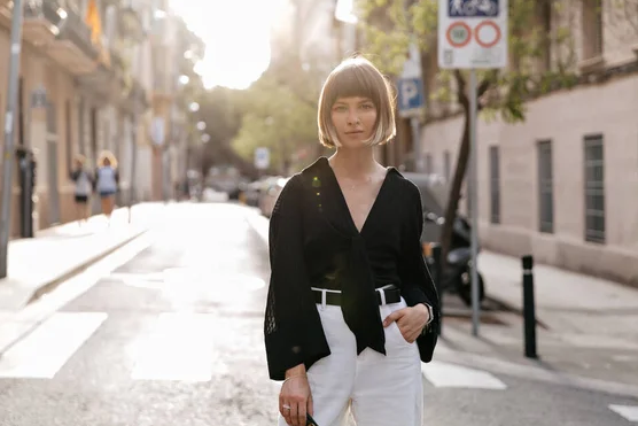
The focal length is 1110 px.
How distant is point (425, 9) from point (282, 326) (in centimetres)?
1051

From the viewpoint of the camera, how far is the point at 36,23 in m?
23.7

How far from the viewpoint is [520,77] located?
13.1 metres

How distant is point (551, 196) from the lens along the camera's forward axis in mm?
21880

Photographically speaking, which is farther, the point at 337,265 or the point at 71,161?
the point at 71,161

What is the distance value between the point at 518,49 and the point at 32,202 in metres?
12.2

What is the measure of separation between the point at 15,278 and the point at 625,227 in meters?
9.32

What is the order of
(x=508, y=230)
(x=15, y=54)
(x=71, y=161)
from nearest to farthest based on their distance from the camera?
(x=15, y=54), (x=508, y=230), (x=71, y=161)

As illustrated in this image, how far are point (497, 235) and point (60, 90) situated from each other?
13.5m

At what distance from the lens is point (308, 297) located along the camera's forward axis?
3.01 m

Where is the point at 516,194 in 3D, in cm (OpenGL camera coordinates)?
(425, 39, -2380)

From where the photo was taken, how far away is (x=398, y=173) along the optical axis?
127 inches

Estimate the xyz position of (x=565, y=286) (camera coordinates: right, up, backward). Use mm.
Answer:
(3700, -1104, -16644)

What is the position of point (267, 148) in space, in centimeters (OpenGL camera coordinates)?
(-332, 418, -7217)

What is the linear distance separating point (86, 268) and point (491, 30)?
7.93 metres

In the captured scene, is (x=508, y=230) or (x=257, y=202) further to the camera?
(x=257, y=202)

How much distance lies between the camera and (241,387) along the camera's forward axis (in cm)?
723

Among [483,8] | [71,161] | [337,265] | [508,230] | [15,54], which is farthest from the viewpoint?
[71,161]

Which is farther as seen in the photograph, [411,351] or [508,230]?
[508,230]

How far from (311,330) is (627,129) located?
15.0 meters

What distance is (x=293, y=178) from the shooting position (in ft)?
10.1

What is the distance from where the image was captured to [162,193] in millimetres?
70945

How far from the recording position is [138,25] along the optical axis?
158 feet
